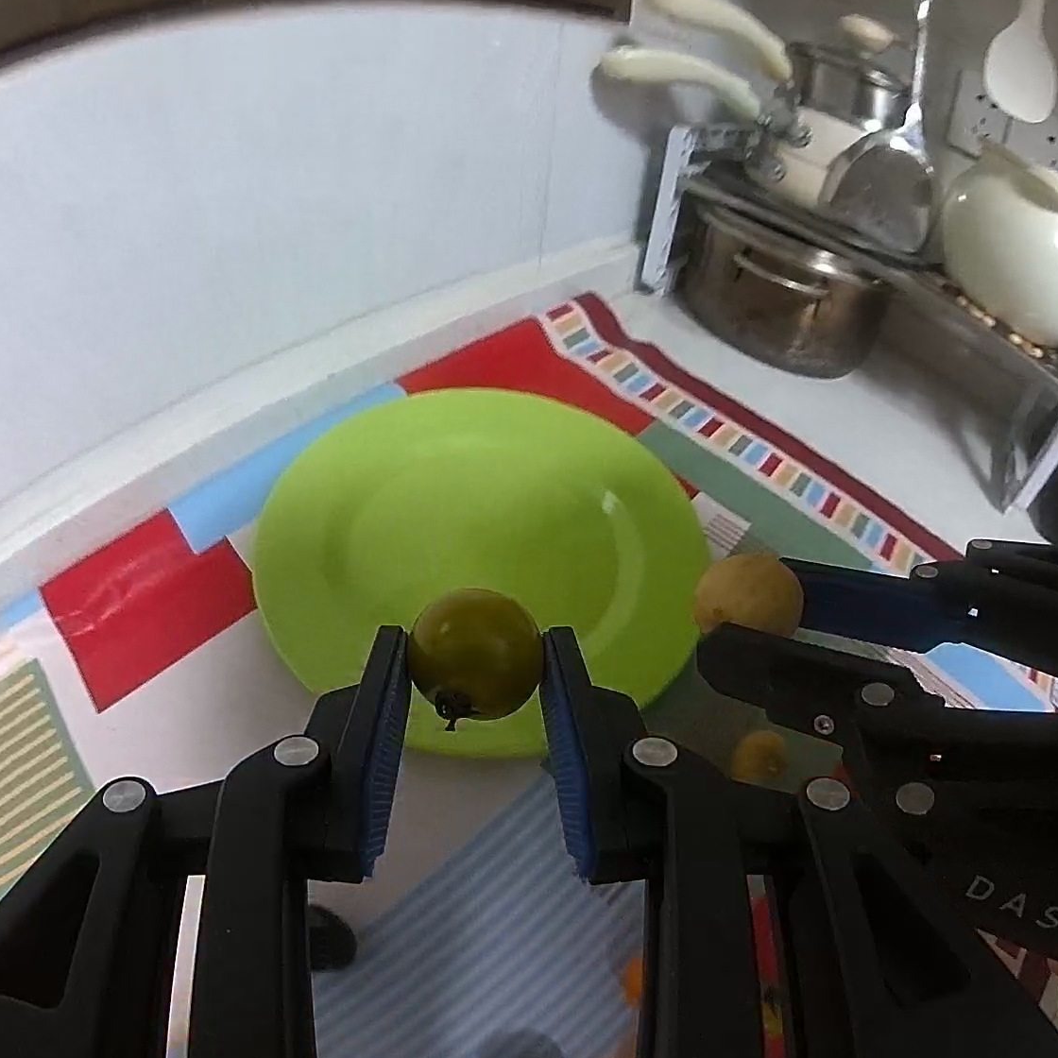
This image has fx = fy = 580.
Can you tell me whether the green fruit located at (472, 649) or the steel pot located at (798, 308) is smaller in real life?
The green fruit.
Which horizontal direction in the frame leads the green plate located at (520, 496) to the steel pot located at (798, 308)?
Right.
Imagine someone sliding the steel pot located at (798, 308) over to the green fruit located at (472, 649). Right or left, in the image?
Left.
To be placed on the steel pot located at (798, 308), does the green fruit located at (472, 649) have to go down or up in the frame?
Up.
